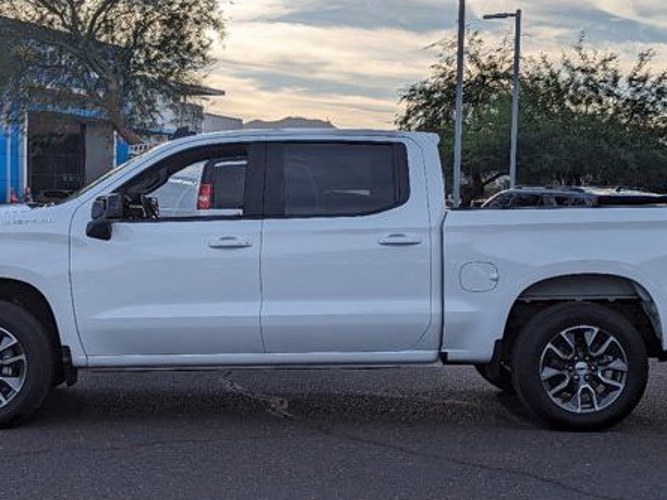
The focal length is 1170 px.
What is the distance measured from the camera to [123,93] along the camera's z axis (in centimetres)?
2680

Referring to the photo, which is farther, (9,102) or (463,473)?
(9,102)

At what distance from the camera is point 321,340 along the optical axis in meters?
7.40

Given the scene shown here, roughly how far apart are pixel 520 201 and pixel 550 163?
24640 mm

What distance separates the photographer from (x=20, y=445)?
22.3 ft

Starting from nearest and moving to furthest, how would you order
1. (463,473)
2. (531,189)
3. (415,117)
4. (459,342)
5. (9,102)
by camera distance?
(463,473), (459,342), (531,189), (9,102), (415,117)

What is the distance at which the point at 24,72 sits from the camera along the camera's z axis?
85.2ft

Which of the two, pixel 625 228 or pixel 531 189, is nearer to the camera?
pixel 625 228

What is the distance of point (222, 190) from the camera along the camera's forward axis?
7.73 m

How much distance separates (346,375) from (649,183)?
117 feet

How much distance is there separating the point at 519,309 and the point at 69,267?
295cm

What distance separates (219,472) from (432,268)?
2071 mm

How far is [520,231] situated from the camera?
751 centimetres

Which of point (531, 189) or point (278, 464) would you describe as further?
point (531, 189)

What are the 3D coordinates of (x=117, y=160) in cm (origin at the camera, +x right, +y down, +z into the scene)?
(-851, -352, 4594)

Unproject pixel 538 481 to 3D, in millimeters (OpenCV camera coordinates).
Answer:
(1080, 1218, 6154)

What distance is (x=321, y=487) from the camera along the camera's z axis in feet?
19.4

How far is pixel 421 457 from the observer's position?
6.72 metres

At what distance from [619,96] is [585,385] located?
132ft

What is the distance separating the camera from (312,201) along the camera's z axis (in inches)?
301

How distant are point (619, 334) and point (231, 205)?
2631 mm

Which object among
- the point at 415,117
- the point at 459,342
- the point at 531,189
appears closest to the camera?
the point at 459,342

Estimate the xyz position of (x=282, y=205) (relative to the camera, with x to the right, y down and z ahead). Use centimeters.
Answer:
(-33, -29, 761)
